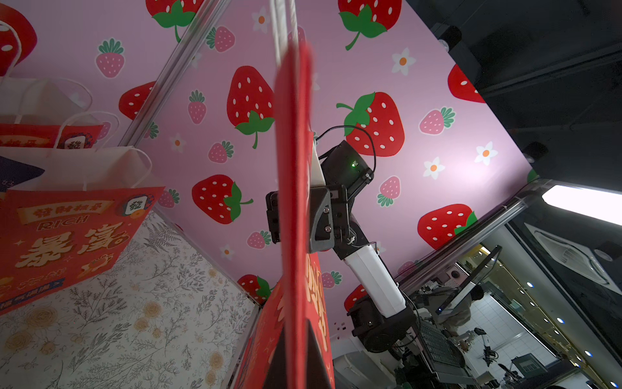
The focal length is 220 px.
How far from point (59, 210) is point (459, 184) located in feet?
2.855

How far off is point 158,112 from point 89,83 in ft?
0.640

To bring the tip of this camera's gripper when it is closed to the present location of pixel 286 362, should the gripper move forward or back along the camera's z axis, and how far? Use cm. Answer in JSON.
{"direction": "back", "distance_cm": 3.1}

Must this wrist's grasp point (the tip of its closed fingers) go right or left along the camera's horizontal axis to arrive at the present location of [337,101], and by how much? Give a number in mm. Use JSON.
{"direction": "right", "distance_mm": 97}

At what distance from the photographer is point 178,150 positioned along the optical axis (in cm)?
73.5

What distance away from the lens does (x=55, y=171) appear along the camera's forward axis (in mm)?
301

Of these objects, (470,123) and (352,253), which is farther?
(470,123)

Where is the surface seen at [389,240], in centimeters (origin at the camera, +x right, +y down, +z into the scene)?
(28.0, 11.7, 70.5)

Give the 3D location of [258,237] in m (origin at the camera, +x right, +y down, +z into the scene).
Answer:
(-0.160, 0.119, 0.771)

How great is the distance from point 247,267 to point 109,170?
0.530 m

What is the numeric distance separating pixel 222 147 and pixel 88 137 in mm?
335

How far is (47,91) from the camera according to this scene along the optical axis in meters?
0.382

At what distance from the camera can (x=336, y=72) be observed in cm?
61.3

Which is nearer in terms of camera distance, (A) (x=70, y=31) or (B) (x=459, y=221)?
(A) (x=70, y=31)

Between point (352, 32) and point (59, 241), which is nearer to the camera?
point (59, 241)

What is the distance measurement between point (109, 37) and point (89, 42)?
42 millimetres

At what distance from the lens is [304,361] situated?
66 millimetres

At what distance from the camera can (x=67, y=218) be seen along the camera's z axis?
324 millimetres

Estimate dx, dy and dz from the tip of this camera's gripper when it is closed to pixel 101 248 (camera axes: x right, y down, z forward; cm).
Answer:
(-40.4, 3.7, 33.8)

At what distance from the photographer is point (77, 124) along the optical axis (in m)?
0.384

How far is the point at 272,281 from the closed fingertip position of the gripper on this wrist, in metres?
0.755

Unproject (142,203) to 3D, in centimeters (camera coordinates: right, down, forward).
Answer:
(-31.4, 0.3, 42.4)

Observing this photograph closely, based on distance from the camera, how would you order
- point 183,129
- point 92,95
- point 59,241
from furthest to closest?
point 183,129 > point 92,95 > point 59,241

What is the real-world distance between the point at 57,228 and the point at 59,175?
0.260ft

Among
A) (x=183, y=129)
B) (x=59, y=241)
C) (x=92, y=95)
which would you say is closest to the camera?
(x=59, y=241)

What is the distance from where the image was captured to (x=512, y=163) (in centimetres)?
60.4

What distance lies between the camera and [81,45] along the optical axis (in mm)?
456
